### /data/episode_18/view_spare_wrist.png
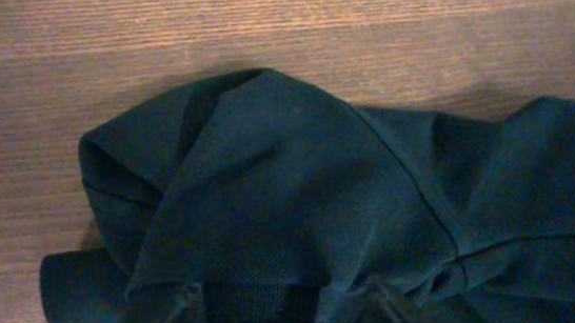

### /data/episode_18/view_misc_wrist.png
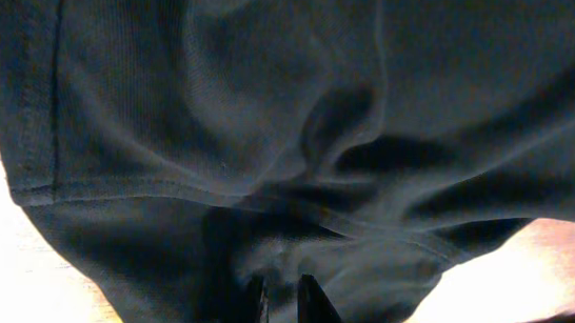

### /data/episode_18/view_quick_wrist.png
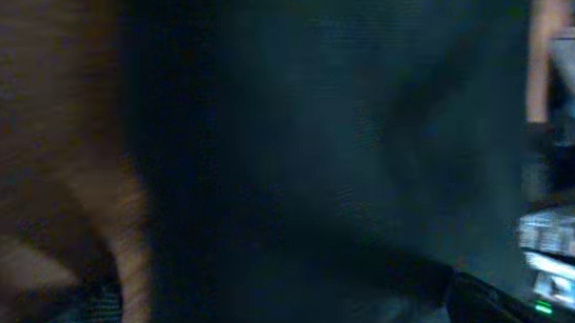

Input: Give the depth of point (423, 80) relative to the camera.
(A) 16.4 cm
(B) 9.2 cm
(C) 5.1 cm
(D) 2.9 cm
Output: A
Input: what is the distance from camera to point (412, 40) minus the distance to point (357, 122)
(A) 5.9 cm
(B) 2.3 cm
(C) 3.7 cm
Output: B
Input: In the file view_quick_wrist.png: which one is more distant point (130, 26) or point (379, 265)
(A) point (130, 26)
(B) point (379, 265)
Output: B
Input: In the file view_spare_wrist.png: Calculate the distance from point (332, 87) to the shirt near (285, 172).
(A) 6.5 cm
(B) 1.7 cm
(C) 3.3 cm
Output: A
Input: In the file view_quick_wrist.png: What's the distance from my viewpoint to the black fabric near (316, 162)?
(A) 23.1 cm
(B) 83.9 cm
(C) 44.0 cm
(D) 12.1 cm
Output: D
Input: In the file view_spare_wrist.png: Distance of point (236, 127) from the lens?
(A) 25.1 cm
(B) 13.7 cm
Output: B
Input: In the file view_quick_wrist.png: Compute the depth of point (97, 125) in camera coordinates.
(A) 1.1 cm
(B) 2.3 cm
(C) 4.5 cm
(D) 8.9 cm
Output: D
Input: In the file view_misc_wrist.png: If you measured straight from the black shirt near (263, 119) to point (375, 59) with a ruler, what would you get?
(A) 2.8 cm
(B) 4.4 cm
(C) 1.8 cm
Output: B
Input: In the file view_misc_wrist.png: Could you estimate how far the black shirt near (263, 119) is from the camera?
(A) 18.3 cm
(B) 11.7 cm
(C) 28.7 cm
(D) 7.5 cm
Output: B
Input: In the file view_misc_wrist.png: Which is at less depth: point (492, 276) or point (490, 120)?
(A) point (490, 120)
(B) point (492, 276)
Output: A
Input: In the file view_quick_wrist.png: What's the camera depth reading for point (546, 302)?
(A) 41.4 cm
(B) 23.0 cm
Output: A
